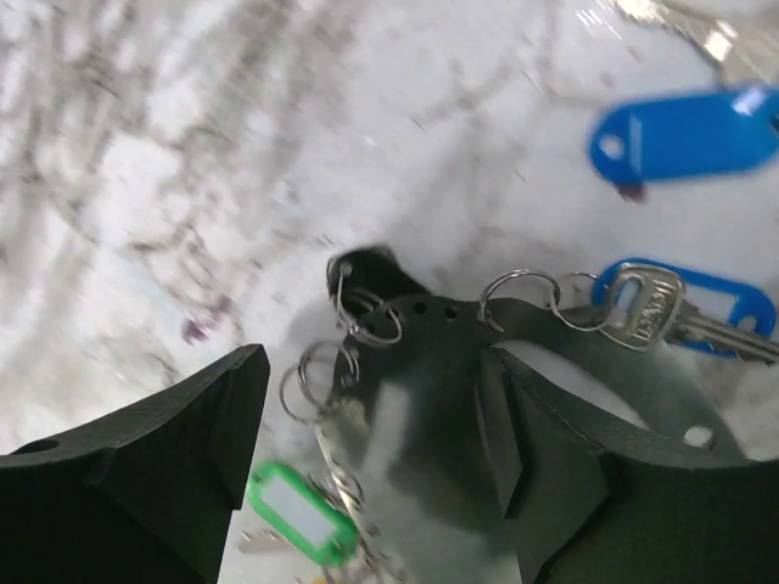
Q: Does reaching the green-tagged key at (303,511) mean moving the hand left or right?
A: To center on the green-tagged key at (303,511), the arm must translate left.
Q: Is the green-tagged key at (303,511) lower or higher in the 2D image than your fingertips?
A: The green-tagged key at (303,511) is lower in the 2D image.
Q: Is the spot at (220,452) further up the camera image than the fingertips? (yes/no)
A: No.
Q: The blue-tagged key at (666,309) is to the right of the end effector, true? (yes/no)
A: yes
